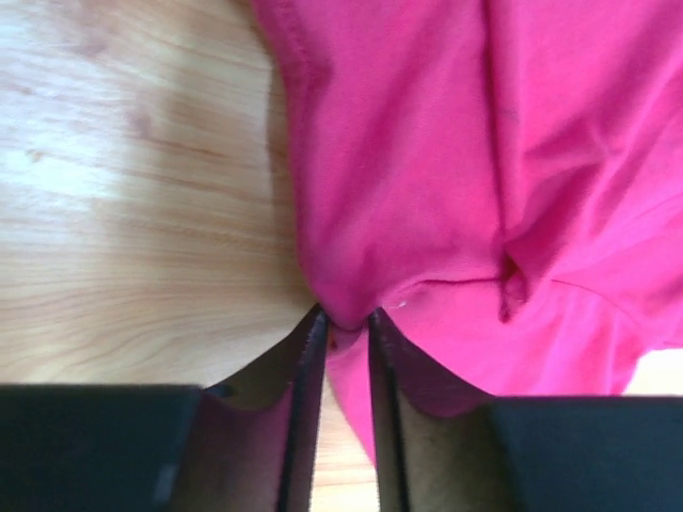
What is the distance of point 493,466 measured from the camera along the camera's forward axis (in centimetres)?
3.0

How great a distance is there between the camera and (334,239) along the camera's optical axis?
0.134 metres

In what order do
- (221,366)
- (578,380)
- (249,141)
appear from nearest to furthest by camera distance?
(249,141) < (221,366) < (578,380)

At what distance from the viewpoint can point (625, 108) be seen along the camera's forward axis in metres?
0.151

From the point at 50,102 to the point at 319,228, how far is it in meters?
0.075

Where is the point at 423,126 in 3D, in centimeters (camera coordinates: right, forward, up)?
(2.4, 13.2, 4.2)

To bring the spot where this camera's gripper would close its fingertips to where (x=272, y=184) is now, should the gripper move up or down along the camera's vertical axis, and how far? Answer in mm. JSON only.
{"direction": "up", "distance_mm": 43}

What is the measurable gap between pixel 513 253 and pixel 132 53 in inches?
5.58

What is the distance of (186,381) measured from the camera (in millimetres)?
142

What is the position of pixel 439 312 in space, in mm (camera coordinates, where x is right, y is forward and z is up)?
(36, 165, -21)

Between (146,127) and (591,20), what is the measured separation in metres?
0.145

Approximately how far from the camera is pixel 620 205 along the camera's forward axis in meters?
0.163

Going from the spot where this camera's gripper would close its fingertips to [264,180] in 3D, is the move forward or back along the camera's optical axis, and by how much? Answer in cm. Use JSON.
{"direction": "back", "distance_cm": 2.6}

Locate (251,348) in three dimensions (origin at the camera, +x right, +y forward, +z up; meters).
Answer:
(-0.034, 0.146, -0.031)

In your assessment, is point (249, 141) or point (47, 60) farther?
point (249, 141)

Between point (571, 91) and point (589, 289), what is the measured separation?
0.317ft

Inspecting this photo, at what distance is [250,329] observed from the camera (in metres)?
0.142

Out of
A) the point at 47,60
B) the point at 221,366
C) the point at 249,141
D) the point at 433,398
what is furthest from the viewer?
the point at 221,366

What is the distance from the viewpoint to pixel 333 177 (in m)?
0.127

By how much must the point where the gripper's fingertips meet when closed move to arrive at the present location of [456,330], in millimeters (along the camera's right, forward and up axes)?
(46, 23, -9)

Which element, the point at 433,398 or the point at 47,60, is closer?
the point at 433,398

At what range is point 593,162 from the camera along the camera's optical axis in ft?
0.501

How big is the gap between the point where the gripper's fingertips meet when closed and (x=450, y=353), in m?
0.060

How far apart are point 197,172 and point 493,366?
15.7 centimetres

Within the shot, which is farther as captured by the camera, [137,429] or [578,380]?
[578,380]

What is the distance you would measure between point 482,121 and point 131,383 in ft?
0.477

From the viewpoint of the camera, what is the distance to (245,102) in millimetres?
112
